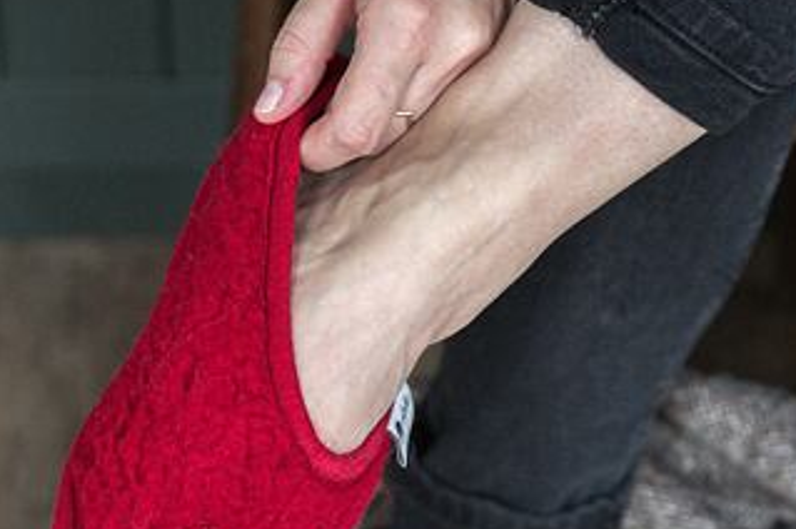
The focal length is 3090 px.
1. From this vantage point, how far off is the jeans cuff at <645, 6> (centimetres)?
It's 101.6 centimetres away.
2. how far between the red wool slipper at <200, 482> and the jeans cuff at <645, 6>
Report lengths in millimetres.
They're about 218 millimetres apart.
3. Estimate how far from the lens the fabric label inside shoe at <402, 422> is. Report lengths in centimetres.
The fabric label inside shoe at <402, 422> sits about 110.1 centimetres away.
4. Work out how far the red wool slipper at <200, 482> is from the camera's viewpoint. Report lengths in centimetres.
Estimated at 104.2 centimetres.
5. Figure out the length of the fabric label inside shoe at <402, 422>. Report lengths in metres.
around 0.029 metres
